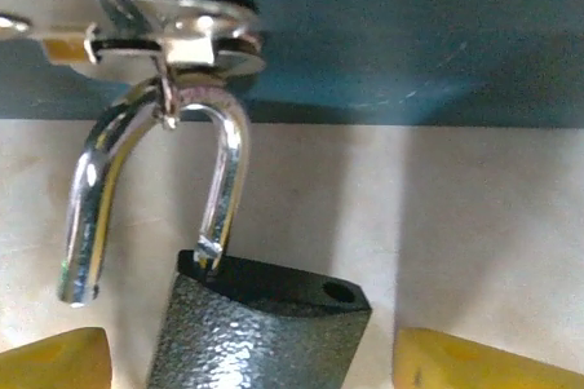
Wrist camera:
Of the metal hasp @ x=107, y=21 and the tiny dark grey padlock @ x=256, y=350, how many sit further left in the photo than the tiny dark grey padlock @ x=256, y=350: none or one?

one

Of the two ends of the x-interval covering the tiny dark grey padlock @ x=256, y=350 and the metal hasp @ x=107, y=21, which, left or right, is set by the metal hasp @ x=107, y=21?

left

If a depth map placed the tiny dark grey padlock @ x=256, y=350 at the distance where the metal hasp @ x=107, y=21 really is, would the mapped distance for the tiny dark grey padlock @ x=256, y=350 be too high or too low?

too low

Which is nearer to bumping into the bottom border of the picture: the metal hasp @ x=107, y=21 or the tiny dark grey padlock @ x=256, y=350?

the tiny dark grey padlock

